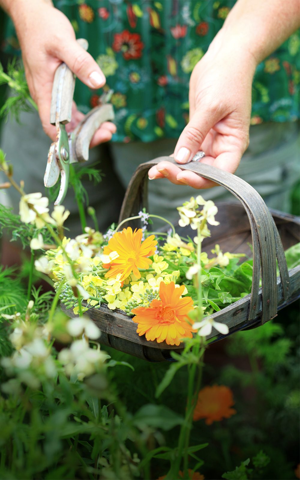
**Tell me the width of the pruning shears in the real world.
[A] 3.5 centimeters
[B] 6.9 centimeters
[C] 4.9 centimeters
[D] 9.7 centimeters**
B

**How wide is the orange calendula flower near 165,316 from the gripper's point of view?
[A] 11.8 centimeters
[B] 5.8 centimeters**
B

**Figure out the length of the pruning shears.
[A] 6.3 centimeters
[B] 10.8 centimeters
[C] 18.6 centimeters
[D] 3.6 centimeters**
C

**How wide is the shear handle near 63,92, for grasping purposes?**
2.3 centimeters

**depth from camera for the orange calendula flower near 165,316
[A] 82.9 centimeters
[B] 39.8 centimeters
[C] 57.4 centimeters
[D] 27.5 centimeters**
C

